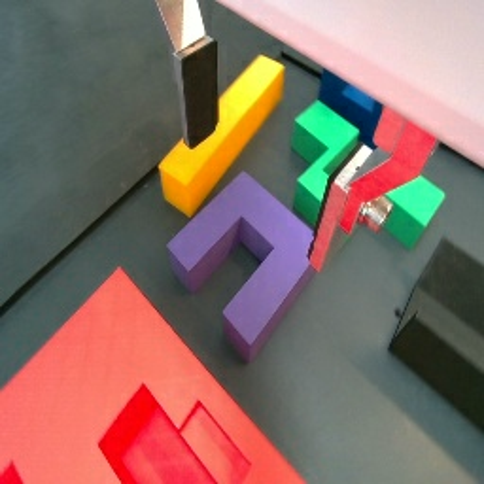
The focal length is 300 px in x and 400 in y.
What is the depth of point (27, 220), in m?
0.266
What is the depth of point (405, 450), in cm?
21.5
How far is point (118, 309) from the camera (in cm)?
20.4
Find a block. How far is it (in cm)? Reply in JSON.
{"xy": [188, 174], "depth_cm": 28.9}
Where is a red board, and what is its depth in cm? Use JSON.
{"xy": [55, 414], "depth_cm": 17.3}
